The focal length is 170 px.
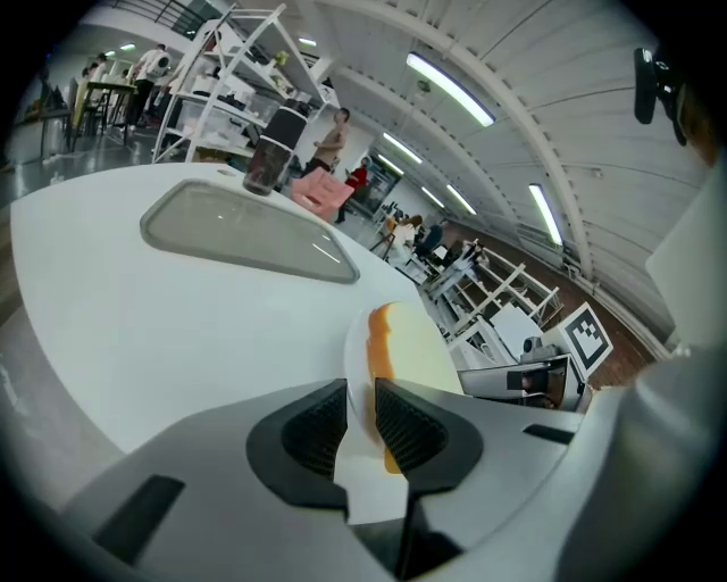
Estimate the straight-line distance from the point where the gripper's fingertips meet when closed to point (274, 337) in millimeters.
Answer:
107

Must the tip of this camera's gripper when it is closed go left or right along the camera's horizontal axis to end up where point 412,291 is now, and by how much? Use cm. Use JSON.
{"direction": "right", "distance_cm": 16.2}

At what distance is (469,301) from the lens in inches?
144.94

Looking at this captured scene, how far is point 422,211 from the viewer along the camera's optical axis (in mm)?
5249

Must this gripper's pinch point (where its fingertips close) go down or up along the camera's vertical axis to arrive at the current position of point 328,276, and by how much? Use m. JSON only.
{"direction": "up", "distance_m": 0.081}

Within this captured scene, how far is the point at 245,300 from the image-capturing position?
0.17 metres

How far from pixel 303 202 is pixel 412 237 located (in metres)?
2.09

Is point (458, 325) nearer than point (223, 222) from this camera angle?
No

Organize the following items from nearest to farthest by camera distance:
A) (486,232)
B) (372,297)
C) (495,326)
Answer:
1. (372,297)
2. (495,326)
3. (486,232)

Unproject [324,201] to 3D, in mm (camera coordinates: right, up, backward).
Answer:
(-497, 1224, -2125)

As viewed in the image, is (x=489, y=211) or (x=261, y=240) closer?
(x=261, y=240)

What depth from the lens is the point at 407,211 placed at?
5318mm

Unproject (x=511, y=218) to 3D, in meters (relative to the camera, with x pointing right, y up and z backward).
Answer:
(3.538, 1.749, -3.109)

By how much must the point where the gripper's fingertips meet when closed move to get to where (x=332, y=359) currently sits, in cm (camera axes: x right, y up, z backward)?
(-4.0, -2.1, -7.2)

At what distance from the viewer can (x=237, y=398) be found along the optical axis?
0.10m

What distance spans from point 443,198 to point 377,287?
6142 millimetres

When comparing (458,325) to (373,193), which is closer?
(458,325)

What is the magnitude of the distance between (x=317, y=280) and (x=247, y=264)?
0.357 ft

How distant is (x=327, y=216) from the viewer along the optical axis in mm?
2136

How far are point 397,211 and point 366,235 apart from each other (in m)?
1.79

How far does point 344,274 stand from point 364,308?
0.268 ft

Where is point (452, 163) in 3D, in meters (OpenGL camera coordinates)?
(2.198, 3.135, -3.286)

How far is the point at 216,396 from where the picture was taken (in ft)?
0.30

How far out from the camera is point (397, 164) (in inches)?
190.49

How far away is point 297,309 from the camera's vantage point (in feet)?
0.67

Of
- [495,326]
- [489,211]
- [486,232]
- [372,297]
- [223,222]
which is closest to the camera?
[223,222]

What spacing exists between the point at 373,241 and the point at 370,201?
6.616 feet
